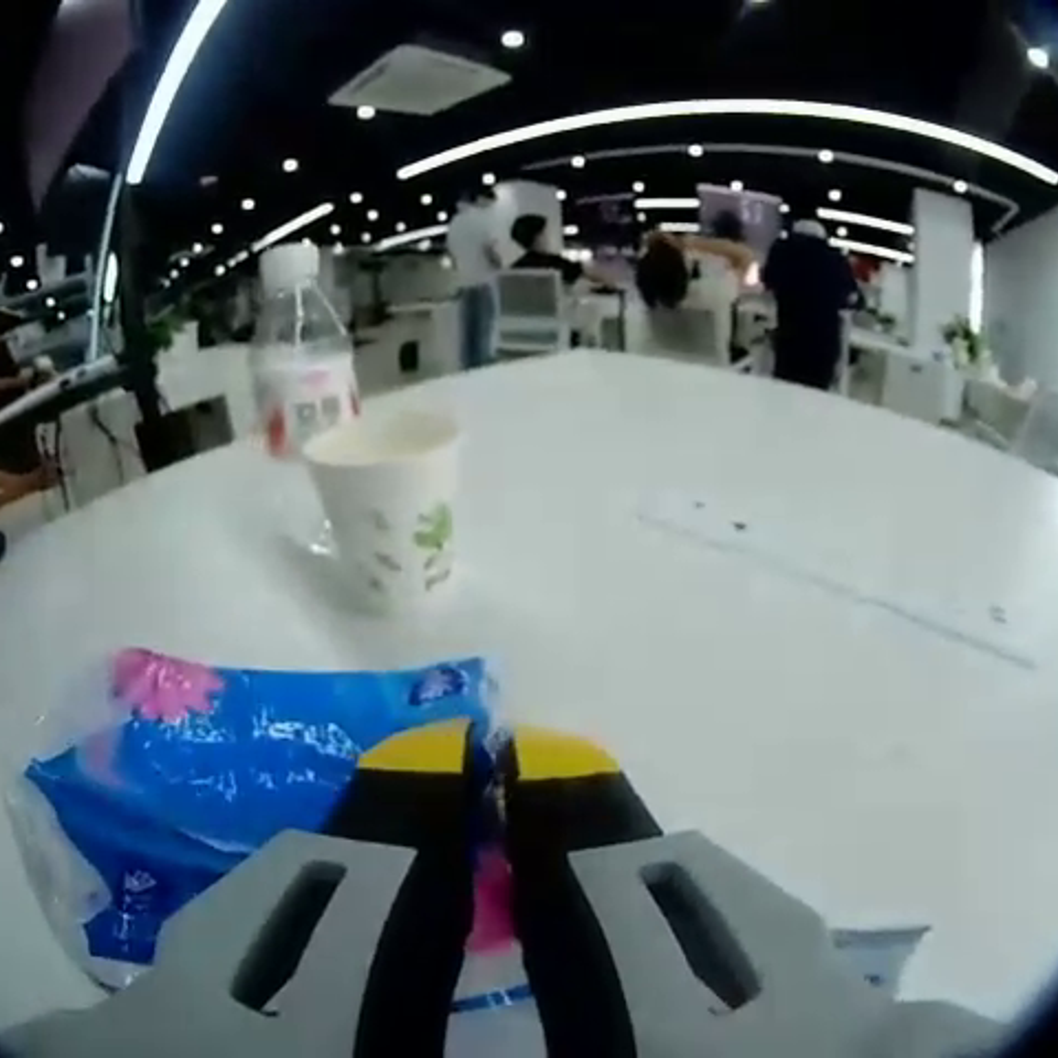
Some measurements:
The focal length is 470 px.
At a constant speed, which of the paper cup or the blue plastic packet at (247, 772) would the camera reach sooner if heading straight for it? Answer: The blue plastic packet
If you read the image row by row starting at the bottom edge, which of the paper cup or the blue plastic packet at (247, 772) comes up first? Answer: The blue plastic packet
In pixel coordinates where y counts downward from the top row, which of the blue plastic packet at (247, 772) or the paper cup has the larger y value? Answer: The blue plastic packet
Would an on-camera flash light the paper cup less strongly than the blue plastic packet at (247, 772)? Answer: Yes
